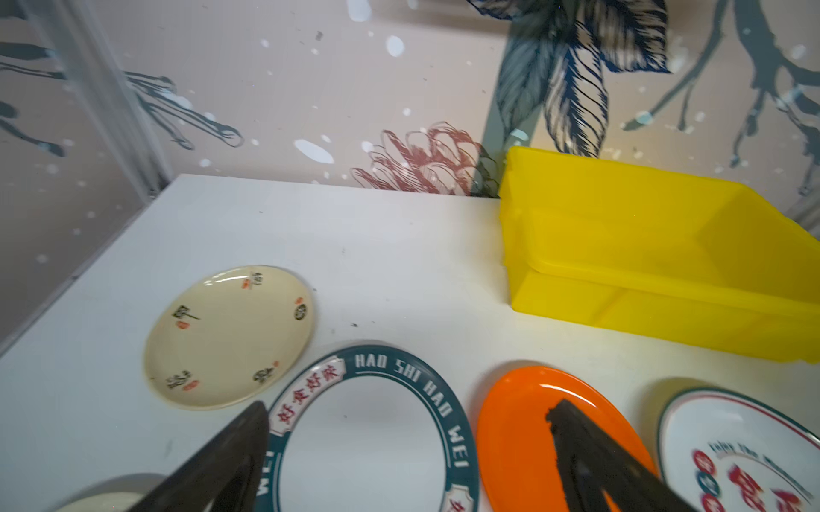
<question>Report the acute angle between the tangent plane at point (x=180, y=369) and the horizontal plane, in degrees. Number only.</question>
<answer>20</answer>
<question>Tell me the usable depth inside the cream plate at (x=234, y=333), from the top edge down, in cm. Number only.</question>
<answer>1.4</answer>
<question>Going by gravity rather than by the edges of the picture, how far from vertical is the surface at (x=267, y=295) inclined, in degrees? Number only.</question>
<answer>77</answer>
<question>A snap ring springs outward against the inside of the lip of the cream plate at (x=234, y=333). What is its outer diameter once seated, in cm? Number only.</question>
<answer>13.9</answer>
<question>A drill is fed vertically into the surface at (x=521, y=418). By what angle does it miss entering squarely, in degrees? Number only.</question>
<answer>4</answer>
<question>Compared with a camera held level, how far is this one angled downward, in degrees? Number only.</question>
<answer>45</answer>
